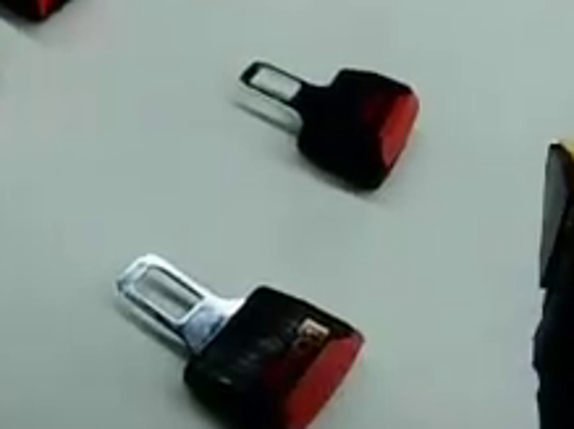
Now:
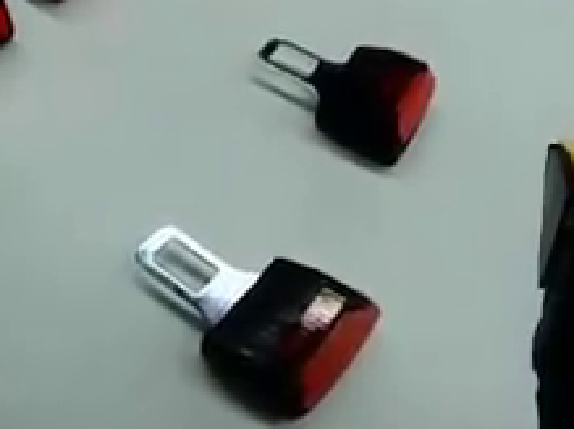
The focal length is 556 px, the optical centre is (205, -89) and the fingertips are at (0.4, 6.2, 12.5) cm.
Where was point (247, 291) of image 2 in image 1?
[230, 319]
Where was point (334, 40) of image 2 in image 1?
[316, 63]
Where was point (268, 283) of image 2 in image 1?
[251, 312]
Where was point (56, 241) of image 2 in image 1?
[38, 267]
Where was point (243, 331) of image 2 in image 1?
[225, 360]
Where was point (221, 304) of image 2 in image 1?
[204, 332]
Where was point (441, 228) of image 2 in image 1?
[426, 252]
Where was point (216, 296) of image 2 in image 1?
[199, 324]
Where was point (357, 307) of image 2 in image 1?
[342, 335]
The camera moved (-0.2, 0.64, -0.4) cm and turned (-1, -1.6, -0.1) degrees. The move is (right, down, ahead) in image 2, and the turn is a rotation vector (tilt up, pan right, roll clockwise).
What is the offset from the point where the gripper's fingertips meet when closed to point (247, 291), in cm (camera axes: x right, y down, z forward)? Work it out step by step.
Match in image 1: (230, 319)
Lens distortion: too large to triangulate
Estimated depth ≈ 16.2 cm
Right of the camera ≈ 1.5 cm
Down from the camera ≈ 13.5 cm
From the fingertips = (right, down, depth) - fingertips = (1.5, 13.5, 16.2) - (0.4, 6.2, 12.5) = (1.1, 7.3, 3.7) cm
Between the fingers? no
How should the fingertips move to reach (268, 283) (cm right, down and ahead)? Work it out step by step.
Match in image 1: (251, 312)
Lens distortion: too large to triangulate
Estimated depth ≈ 16.2 cm
Right of the camera ≈ 2.2 cm
Down from the camera ≈ 13.1 cm
From the fingertips = (right, down, depth) - fingertips = (2.2, 13.1, 16.2) - (0.4, 6.2, 12.5) = (1.8, 6.9, 3.7) cm
Between the fingers? no
